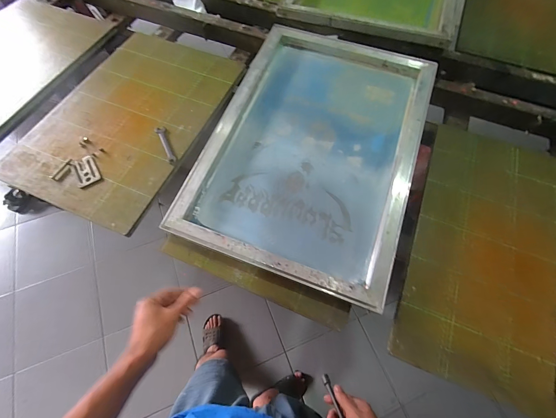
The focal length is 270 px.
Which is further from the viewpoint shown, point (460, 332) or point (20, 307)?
point (20, 307)

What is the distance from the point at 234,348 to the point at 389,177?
3.778ft

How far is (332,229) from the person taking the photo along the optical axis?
570 mm

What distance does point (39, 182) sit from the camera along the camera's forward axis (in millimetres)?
615

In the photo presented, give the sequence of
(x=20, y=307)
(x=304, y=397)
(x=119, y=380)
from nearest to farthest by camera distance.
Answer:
(x=119, y=380)
(x=304, y=397)
(x=20, y=307)

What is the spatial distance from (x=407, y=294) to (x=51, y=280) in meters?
1.736

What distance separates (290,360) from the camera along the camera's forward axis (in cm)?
125.9

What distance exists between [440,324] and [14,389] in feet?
5.909

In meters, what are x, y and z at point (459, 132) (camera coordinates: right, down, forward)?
(0.502, -0.211, 0.731)

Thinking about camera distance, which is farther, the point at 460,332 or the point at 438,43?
the point at 438,43

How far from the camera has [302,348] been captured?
1.260 meters

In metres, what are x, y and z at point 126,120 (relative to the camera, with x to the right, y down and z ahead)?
(-0.399, -0.232, 0.698)

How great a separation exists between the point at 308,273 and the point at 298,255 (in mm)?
53

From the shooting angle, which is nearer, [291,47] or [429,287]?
[429,287]

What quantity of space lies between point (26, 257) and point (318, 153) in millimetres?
1788

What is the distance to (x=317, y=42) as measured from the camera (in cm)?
75.0

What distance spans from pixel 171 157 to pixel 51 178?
0.907 ft

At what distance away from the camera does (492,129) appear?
71.3cm

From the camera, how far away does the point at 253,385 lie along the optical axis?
1.255 meters

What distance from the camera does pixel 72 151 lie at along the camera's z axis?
0.657 metres

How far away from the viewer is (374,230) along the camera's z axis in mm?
565

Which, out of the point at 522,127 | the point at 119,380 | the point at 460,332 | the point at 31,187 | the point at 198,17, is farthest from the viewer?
the point at 198,17

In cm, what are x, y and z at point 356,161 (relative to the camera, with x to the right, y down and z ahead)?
(18.9, -11.4, 63.3)
